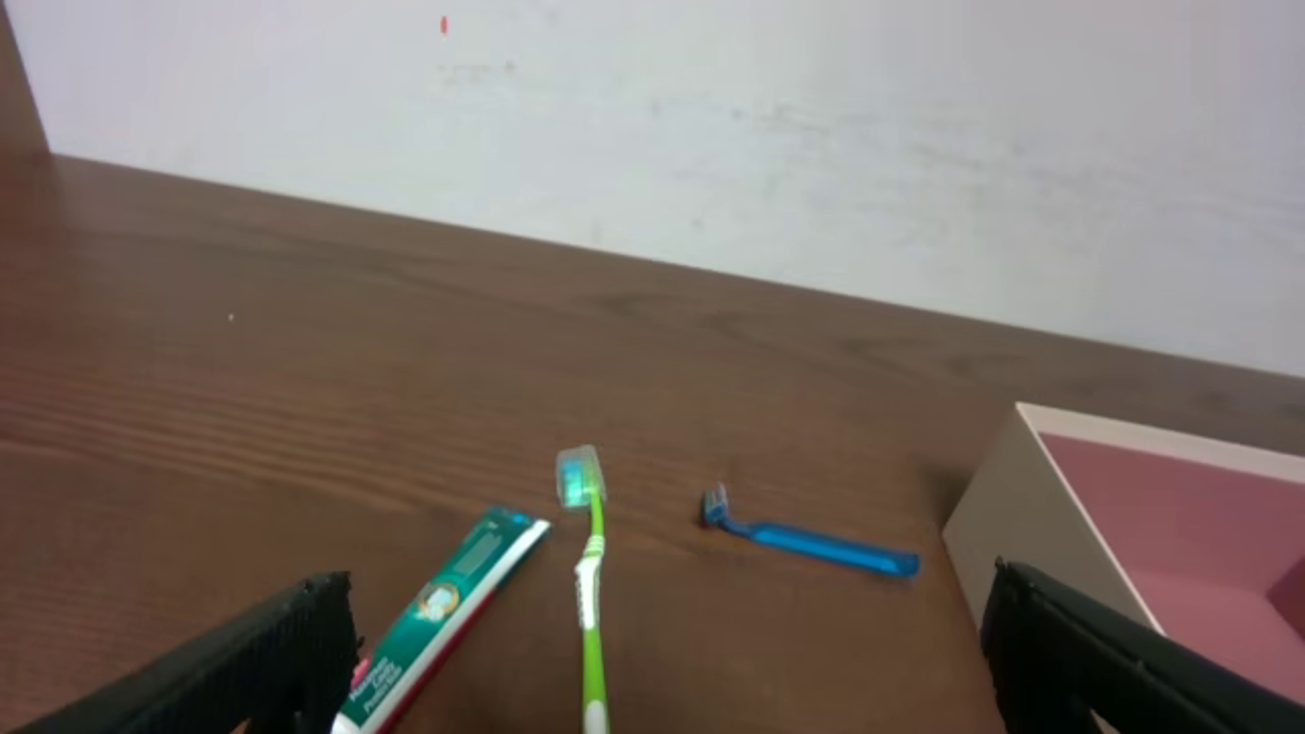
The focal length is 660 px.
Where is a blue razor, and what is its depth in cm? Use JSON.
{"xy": [853, 553], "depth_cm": 33.1}
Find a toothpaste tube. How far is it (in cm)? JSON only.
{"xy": [419, 641], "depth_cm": 24.1}
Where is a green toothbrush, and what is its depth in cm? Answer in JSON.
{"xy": [582, 490], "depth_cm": 33.2}
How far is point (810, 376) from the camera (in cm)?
48.8
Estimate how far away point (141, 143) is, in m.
0.579
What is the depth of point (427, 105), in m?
0.550
